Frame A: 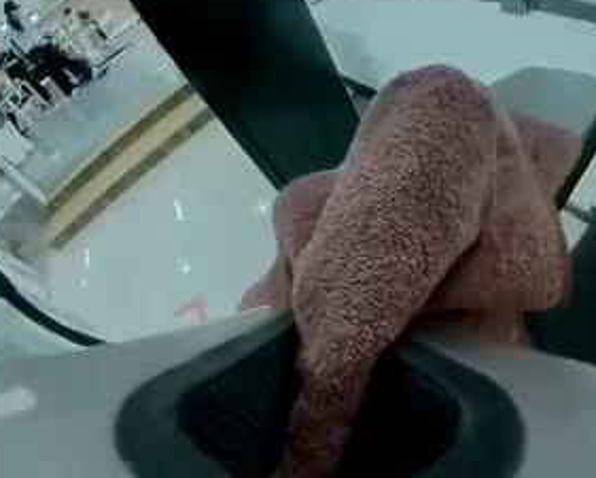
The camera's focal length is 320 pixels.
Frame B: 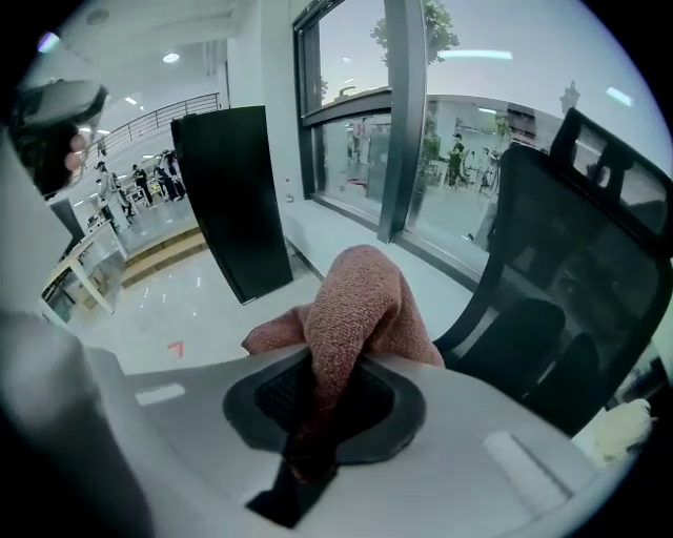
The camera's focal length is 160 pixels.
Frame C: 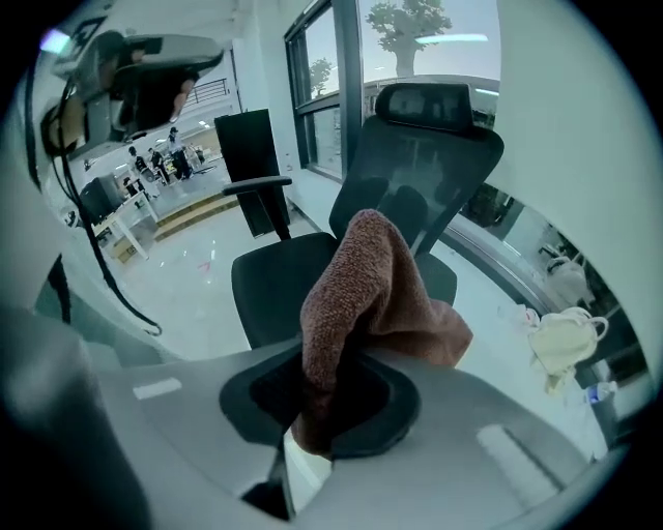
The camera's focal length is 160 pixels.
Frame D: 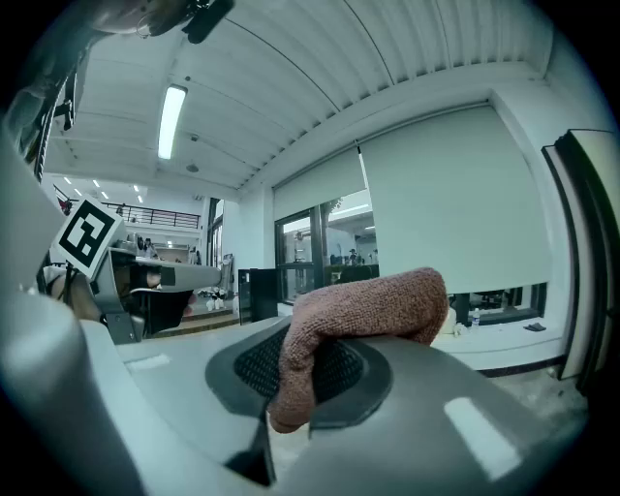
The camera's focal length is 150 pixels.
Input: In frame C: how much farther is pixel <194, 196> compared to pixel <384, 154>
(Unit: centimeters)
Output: 162.7 cm.
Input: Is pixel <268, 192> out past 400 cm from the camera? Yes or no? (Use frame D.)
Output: No.
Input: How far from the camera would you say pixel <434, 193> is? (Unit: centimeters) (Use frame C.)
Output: 39.0 cm.
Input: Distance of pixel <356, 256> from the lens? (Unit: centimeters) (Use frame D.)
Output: 169.3 cm.
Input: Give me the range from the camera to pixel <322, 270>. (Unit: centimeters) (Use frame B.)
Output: 104.9 cm.
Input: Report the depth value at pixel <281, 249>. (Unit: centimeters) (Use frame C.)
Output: 60.5 cm.
